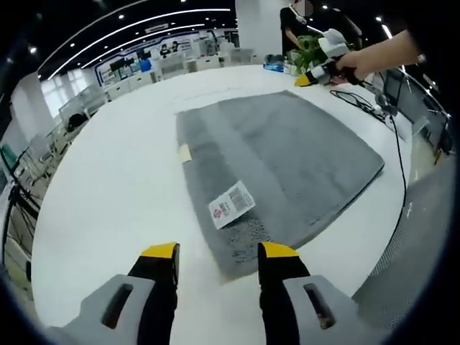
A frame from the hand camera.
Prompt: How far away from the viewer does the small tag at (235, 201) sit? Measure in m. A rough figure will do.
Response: 0.16 meters

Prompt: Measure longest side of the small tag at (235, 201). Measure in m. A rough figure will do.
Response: 0.05 meters

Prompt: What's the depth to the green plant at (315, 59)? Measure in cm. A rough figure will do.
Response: 46 centimeters

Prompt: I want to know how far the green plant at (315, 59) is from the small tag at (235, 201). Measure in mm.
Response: 766 millimeters

